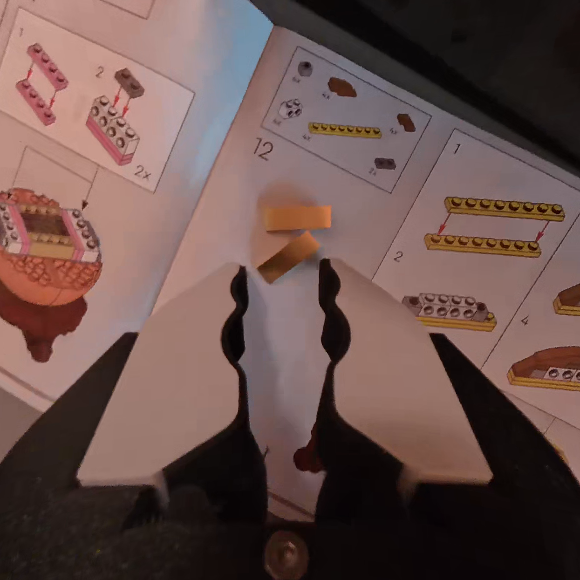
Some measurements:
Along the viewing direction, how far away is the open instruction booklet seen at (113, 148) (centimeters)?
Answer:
Around 13.9 centimeters
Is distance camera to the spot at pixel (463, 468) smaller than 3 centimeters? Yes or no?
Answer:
No
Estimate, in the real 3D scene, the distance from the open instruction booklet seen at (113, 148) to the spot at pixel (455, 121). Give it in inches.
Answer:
Around 4.9 inches
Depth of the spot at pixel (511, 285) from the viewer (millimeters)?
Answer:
Around 144 millimeters
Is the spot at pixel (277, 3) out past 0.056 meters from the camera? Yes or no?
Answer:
Yes
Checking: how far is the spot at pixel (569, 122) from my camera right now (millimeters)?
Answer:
Around 113 millimeters
